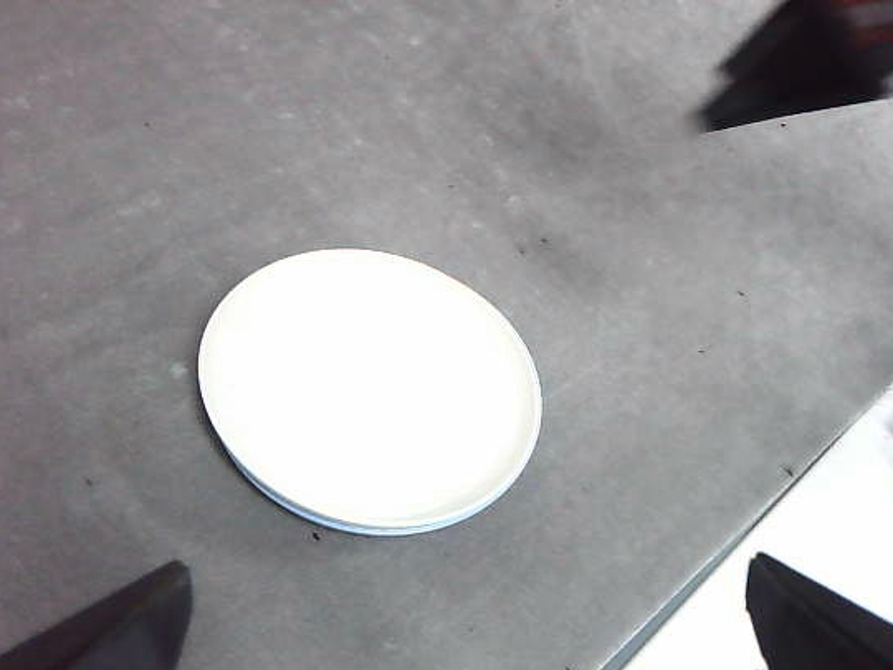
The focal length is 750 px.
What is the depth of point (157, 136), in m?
0.560
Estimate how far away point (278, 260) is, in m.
0.523
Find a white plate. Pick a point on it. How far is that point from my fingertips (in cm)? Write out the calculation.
Where the fingertips would meet: pixel (477, 578), depth ~ 12.3 cm
White plate: pixel (371, 389), depth ~ 47.1 cm
Forward = object depth - fingertip depth = 47.1 - 12.3 = 34.8 cm
Right of the fingertips ~ -6.4 cm
Down from the fingertips ~ -3.5 cm
Distance = sqrt(forward**2 + right**2 + down**2) = sqrt(34.8**2 + (-6.4)**2 + (-3.5)**2) = 35.6 cm
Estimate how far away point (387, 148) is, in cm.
60.9
